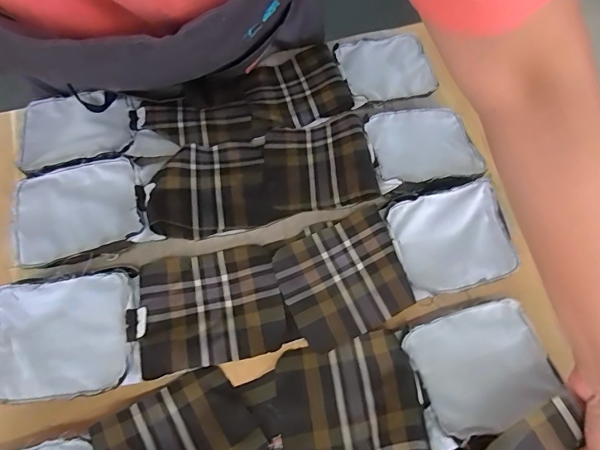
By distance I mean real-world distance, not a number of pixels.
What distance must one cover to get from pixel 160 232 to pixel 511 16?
38.0cm

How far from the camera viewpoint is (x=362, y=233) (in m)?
0.458

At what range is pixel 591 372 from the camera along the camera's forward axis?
1.029 ft

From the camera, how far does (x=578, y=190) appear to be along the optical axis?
0.911ft

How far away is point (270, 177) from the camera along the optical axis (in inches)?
20.21

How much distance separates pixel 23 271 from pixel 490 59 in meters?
0.496

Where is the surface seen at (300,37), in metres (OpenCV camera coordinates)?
(0.001, -0.269, 0.601)

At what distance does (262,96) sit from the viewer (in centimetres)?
55.5

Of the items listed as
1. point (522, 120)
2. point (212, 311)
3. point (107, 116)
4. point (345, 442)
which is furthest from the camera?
point (107, 116)

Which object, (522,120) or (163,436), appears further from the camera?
(163,436)

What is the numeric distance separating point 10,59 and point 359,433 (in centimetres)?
39.4

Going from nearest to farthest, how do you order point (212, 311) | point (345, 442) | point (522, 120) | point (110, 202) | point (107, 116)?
point (522, 120) < point (345, 442) < point (212, 311) < point (110, 202) < point (107, 116)

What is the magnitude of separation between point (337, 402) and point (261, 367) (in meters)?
0.081

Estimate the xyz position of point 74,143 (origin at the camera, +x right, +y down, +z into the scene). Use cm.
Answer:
(-26.8, -9.8, 52.4)

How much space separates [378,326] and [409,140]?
23.1 cm

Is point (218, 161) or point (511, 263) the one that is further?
point (218, 161)

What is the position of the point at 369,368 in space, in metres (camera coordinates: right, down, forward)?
(0.068, 0.137, 0.410)

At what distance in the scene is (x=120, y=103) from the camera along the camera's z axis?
555mm

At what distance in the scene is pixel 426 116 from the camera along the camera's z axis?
0.534 meters

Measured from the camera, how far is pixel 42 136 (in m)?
0.535

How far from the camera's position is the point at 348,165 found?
50.6 cm

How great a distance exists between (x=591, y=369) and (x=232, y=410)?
0.299m

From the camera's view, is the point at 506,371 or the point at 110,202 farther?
the point at 110,202
